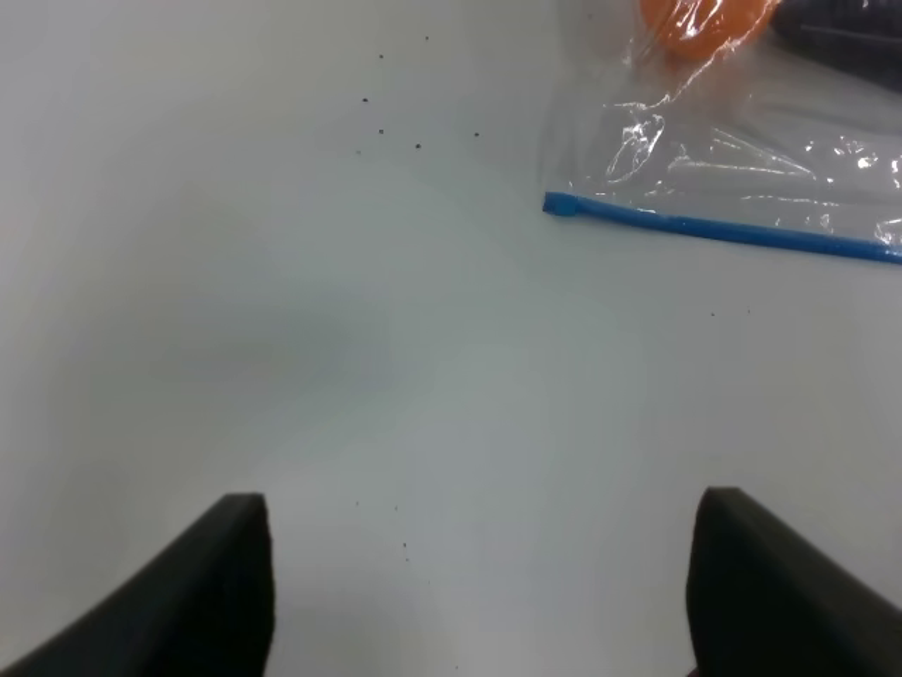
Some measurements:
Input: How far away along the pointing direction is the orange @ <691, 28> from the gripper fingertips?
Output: 41.9cm
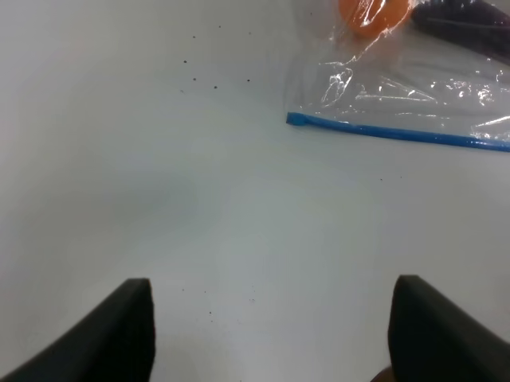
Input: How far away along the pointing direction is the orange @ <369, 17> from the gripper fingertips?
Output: 43.0cm
